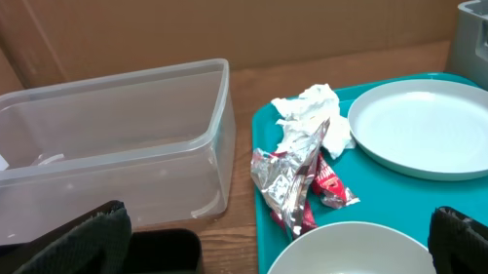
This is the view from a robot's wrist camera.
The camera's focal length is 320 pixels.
The approach depth from the fingertips to the bowl at <360, 250> is about 3 in.
The forward offset of the foil wrapper at <282, 170> from the gripper's fingertips along the tool axis is 6 in.
The side-to-side move that centers the gripper on the bowl at <360, 250> is 2 in to the right.
